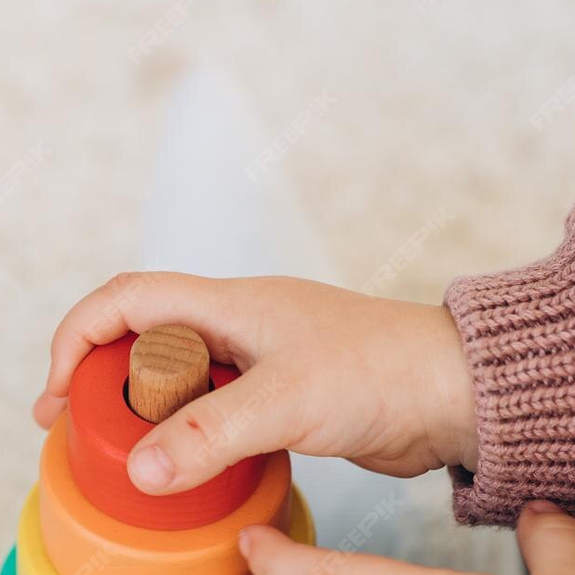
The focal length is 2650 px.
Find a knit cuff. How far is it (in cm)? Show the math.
Position in the image: (531, 391)
Endpoints: (509, 525), (531, 264)
Size in the image = sqrt((531 - 509)^2 + (525 - 264)^2) = 262 px
Real size: about 5.9 cm
Depth = focal length * real size / size in the image = 2650 * 5.9 / 262 = 59.7 cm
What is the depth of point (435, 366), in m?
0.605
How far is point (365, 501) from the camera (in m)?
0.682
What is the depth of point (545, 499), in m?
0.601
